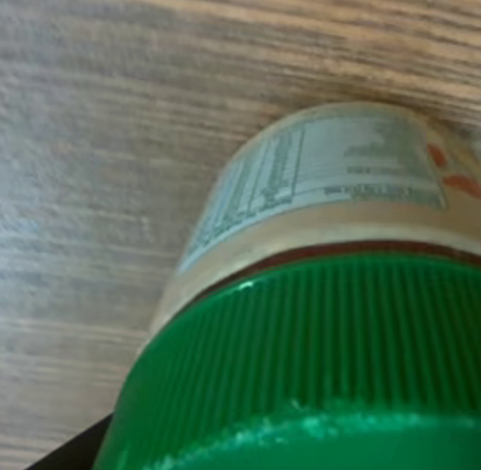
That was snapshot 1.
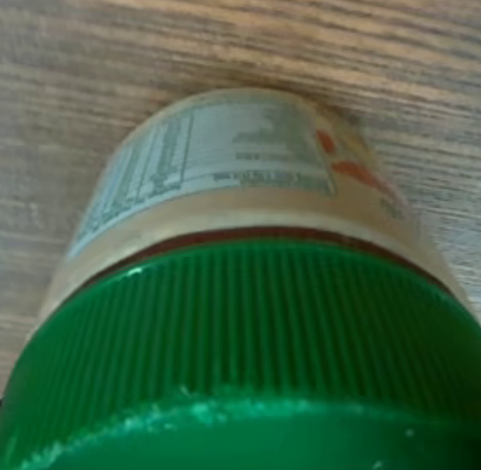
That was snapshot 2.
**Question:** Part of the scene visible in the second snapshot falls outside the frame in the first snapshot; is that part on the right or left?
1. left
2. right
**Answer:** 2

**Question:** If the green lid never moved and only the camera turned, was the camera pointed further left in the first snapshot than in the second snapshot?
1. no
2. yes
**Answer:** 2

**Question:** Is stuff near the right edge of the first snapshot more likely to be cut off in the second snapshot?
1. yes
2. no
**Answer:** 2

